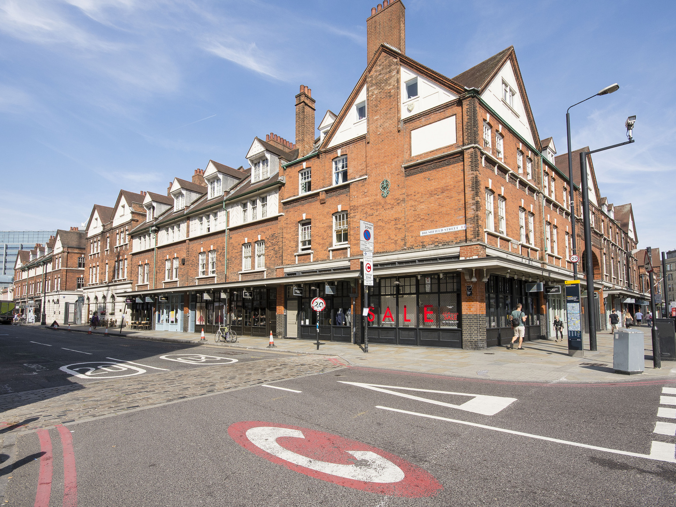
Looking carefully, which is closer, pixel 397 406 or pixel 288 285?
pixel 397 406

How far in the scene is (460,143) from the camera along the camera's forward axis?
17452mm

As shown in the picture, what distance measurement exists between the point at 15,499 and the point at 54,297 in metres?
68.5

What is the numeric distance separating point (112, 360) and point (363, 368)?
9.52 meters

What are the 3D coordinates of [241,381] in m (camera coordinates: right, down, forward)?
(-2.45, 3.23, 10.13)

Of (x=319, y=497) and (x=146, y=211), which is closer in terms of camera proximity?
(x=319, y=497)

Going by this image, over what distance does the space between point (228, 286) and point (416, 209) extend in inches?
585

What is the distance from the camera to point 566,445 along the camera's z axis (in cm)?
526

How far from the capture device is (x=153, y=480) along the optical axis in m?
4.34

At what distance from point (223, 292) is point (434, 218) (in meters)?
17.5

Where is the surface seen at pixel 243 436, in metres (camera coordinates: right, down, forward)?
(-1.34, 2.60, 5.69)

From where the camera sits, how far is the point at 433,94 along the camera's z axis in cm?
1885

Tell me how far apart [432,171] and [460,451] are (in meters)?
14.8

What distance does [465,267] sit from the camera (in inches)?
630

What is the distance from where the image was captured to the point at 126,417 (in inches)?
272

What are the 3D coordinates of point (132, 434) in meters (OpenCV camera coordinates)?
(-3.10, 2.71, 6.02)

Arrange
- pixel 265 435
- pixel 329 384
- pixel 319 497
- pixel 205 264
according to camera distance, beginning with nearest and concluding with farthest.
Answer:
pixel 319 497 → pixel 265 435 → pixel 329 384 → pixel 205 264

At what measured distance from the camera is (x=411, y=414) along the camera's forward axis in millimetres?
6832

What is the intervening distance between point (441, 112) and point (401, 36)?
572 centimetres

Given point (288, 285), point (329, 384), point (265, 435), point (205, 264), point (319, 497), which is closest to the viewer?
point (319, 497)

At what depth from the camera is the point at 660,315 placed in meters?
58.5

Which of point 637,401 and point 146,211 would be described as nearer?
point 637,401

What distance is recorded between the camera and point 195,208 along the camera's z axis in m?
33.7
